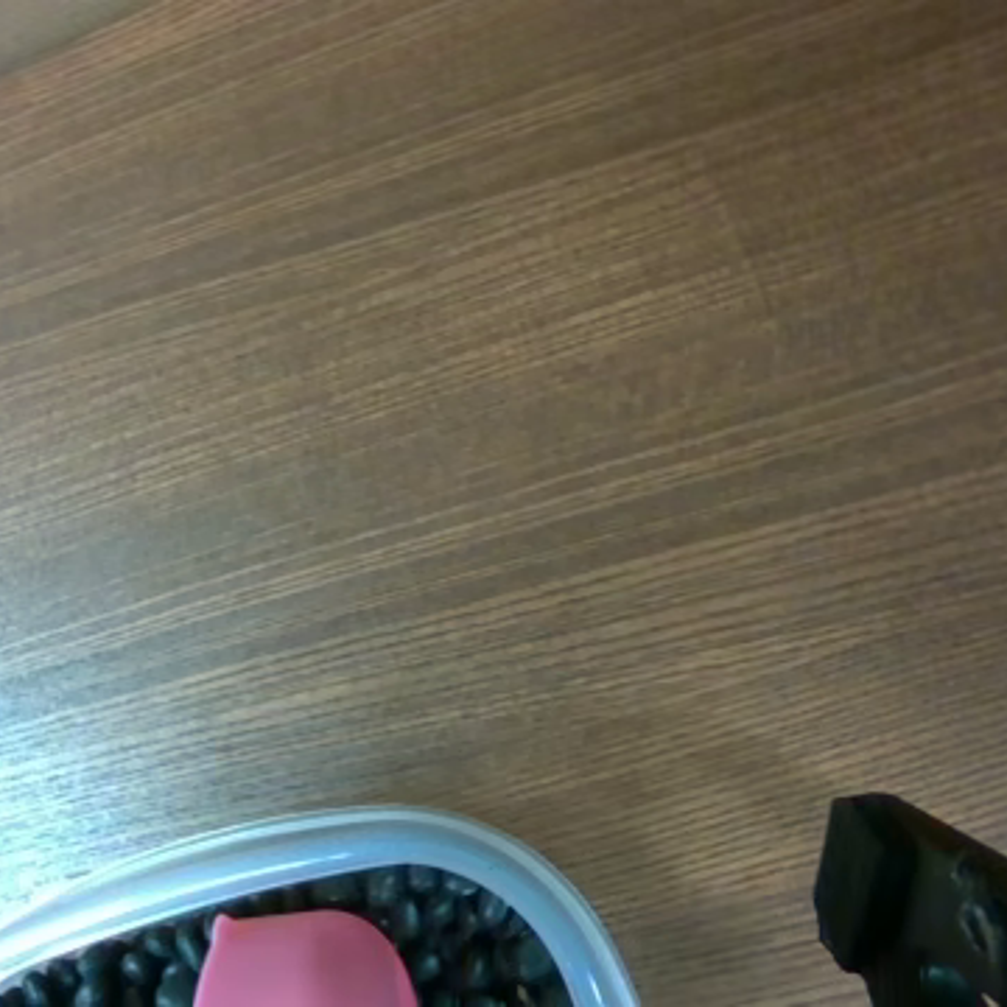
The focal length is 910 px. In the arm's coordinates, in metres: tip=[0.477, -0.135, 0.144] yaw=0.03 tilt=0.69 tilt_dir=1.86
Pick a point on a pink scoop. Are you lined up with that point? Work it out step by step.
Pink scoop: at (309, 960)
Where the gripper would land, going straight down: (531, 765)
Error right in the image ≈ -0.040 m
Error up in the image ≈ -0.037 m
Image right, in the arm's axes = (cos(yaw), sin(yaw)) = (cos(0.03), sin(0.03)) = (1.000, 0.030)
Image up, in the arm's axes = (-sin(yaw), cos(yaw)) = (-0.030, 1.000)
Move = error right * image right + error up * image up = -0.040 * (1.000, 0.030) + (-0.037) * (-0.030, 1.000) = (-0.039, -0.038) m
Target = tip + move = (0.477, -0.135) + (-0.039, -0.038) = (0.438, -0.173) m
Distance to move = sqrt((-0.039)^2 + (-0.038)^2) = 0.054 m
Lined up (within 0.02 m)? 0.054 >= 0.02, so no
